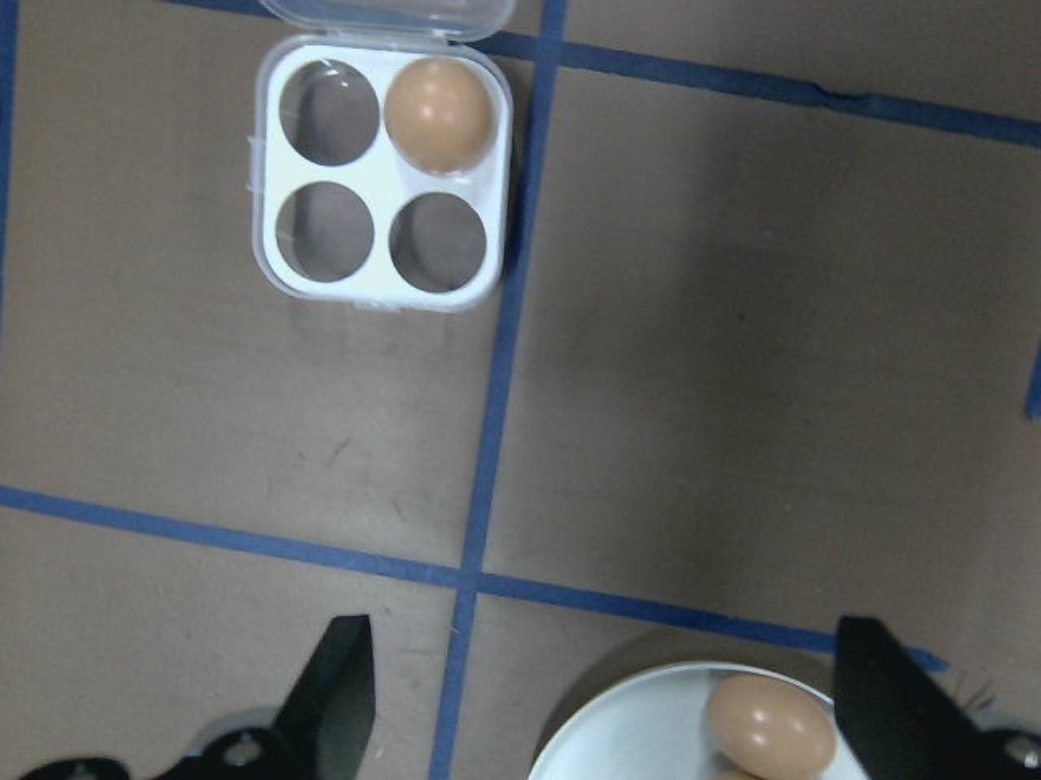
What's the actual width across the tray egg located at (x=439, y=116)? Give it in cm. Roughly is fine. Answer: 4 cm
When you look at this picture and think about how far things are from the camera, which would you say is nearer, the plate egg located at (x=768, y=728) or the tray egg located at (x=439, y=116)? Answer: The tray egg
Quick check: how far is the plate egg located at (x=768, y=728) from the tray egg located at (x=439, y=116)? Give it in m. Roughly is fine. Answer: 0.29 m
